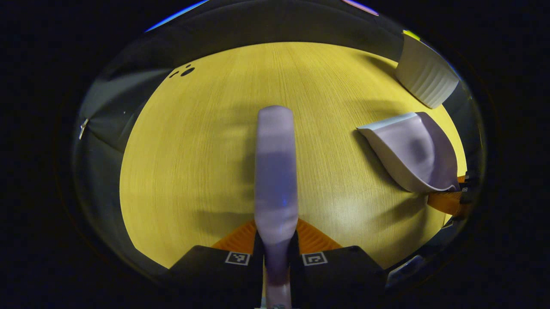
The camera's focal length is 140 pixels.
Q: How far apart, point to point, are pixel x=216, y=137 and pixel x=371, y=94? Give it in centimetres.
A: About 31.4 cm
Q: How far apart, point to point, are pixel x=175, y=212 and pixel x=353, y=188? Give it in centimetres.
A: About 25.7 cm
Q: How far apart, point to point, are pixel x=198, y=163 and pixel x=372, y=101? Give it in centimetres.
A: About 33.3 cm
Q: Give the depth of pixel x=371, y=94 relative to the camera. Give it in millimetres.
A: About 206 mm
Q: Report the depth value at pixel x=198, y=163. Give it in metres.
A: About 0.178 m
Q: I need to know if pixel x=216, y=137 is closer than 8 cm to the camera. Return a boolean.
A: False
